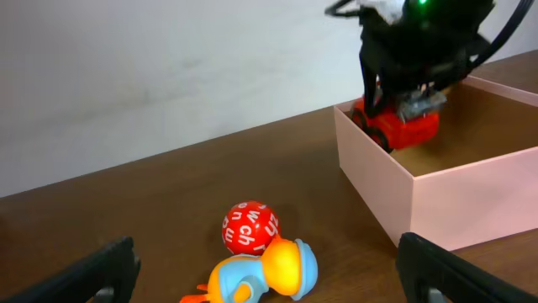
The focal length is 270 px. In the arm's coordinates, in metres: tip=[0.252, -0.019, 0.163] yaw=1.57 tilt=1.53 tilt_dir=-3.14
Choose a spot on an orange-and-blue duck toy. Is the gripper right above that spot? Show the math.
Orange-and-blue duck toy: at (282, 270)
Spot straight below the gripper: below the picture
Gap right in the picture ≈ -0.016 m
Gap up in the picture ≈ 0.097 m
Picture right, in the arm's axes = (cos(yaw), sin(yaw)) = (cos(1.57), sin(1.57)) = (0.001, 1.000)
Picture up, in the arm's axes = (-sin(yaw), cos(yaw)) = (-1.000, 0.001)
Move = gap right * picture right + gap up * picture up = -0.016 * (0.001, 1.000) + 0.097 * (-1.000, 0.001) = (-0.097, -0.016) m
Target = tip + move = (0.252, -0.019) + (-0.097, -0.016) = (0.155, -0.035) m
Length of the move = sqrt((-0.097)^2 + (-0.016)^2) = 0.098 m
Lined up (within 0.02 m)? 0.098 >= 0.02, so no
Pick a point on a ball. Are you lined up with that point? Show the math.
Ball: at (250, 227)
Spot straight below the gripper: below the picture
Gap right in the picture ≈ -0.047 m
Gap up in the picture ≈ 0.147 m
Picture right, in the arm's axes = (cos(yaw), sin(yaw)) = (cos(1.57), sin(1.57)) = (0.001, 1.000)
Picture up, in the arm's axes = (-sin(yaw), cos(yaw)) = (-1.000, 0.001)
Move = gap right * picture right + gap up * picture up = -0.047 * (0.001, 1.000) + 0.147 * (-1.000, 0.001) = (-0.147, -0.047) m
Target = tip + move = (0.252, -0.019) + (-0.147, -0.047) = (0.105, -0.066) m
Length of the move = sqrt((-0.147)^2 + (-0.047)^2) = 0.154 m
Lined up (within 0.02 m)? 0.154 >= 0.02, so no
